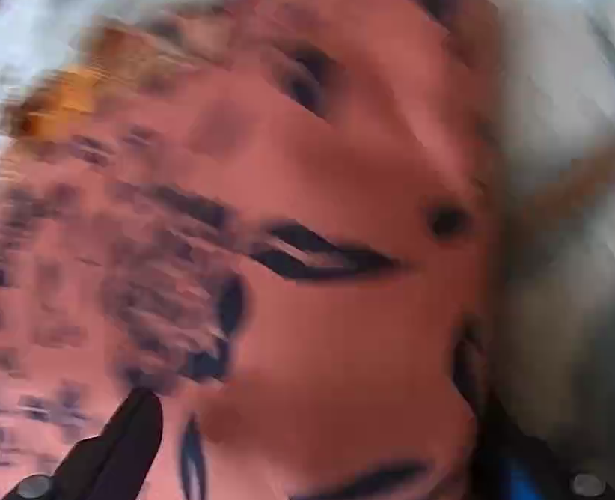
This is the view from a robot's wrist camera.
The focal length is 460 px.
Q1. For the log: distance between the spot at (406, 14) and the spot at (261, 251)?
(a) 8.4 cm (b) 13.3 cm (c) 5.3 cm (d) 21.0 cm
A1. a

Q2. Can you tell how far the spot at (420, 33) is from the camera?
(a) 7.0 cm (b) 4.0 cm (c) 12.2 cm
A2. c

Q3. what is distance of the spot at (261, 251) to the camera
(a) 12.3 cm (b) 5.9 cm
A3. a

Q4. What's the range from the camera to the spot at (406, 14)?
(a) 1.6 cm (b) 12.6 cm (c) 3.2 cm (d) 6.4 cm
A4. b

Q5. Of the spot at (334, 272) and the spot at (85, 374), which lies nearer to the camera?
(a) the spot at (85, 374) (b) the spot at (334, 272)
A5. b

